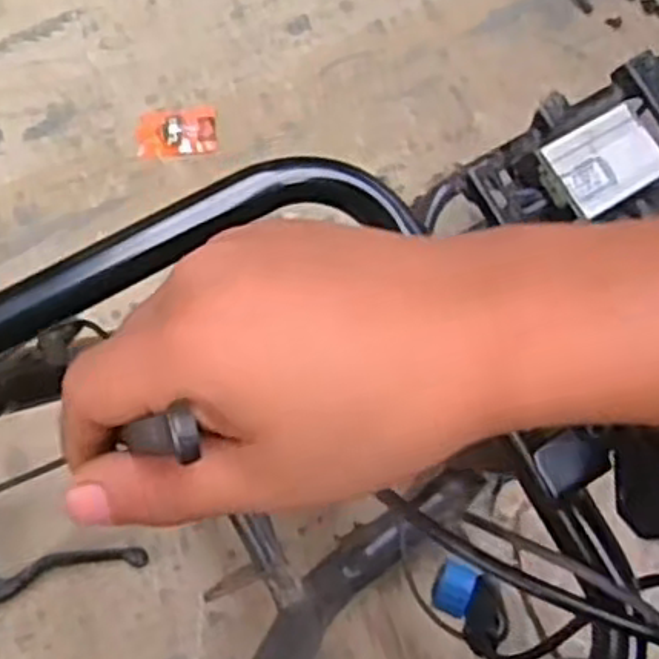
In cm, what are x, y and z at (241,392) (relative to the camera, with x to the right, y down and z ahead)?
(-2.3, 1.5, 23.6)

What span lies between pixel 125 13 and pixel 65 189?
8.57 inches

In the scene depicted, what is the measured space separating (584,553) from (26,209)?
63.8 cm

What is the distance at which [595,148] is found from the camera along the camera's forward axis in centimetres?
74.0

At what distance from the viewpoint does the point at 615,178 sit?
2.416ft

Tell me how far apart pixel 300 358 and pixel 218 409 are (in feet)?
0.081

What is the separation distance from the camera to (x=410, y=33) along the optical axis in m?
0.913

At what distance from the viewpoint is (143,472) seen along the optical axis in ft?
0.846

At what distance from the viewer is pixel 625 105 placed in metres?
0.764

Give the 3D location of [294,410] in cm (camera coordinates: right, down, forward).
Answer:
(-0.9, 2.0, 23.7)

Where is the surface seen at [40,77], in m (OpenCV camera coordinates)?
(-0.287, -0.250, 0.870)

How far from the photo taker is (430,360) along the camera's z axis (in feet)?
0.768

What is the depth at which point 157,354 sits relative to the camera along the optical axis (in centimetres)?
23.9

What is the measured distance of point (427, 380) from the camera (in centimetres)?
23.4

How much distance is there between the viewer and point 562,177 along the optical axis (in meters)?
0.720

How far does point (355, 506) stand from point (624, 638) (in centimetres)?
41.0

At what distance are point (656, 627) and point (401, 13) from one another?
73.6 centimetres
